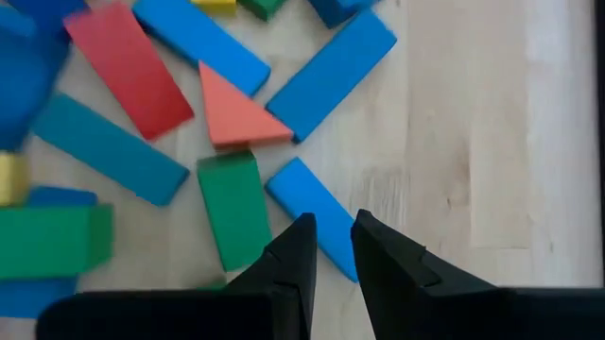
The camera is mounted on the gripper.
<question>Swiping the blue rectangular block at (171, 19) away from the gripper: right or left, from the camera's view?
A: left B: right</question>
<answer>A</answer>
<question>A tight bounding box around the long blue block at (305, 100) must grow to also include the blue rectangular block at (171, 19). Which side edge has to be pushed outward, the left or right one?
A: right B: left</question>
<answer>B</answer>
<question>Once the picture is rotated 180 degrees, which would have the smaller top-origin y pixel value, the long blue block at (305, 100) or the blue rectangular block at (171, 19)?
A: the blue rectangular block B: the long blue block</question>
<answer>B</answer>
